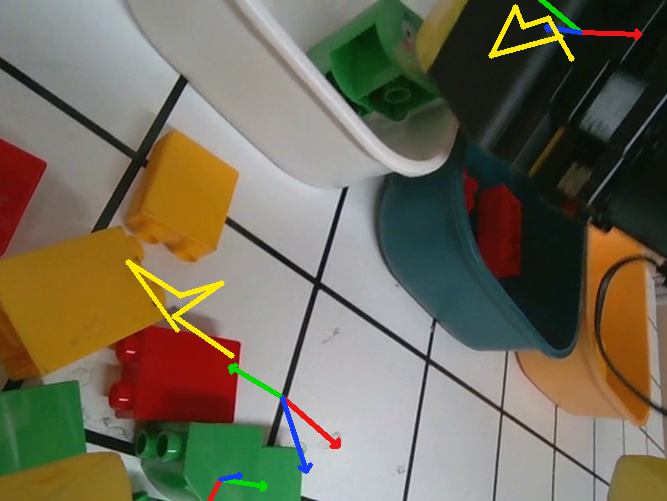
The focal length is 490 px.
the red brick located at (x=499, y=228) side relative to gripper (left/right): right
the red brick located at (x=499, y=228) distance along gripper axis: 28.1 centimeters
